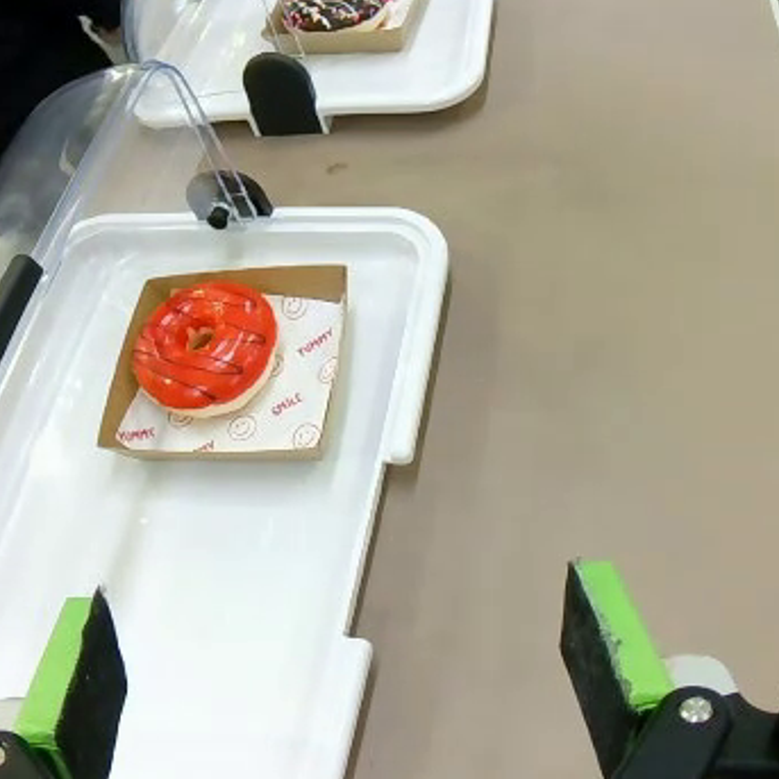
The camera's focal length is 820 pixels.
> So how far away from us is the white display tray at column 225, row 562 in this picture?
450 mm
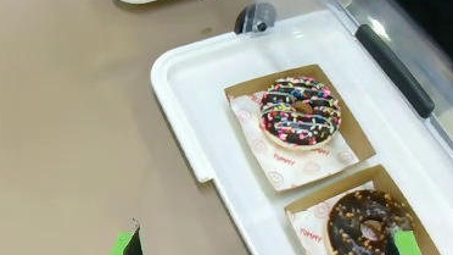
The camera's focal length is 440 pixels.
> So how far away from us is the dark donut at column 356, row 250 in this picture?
420 mm
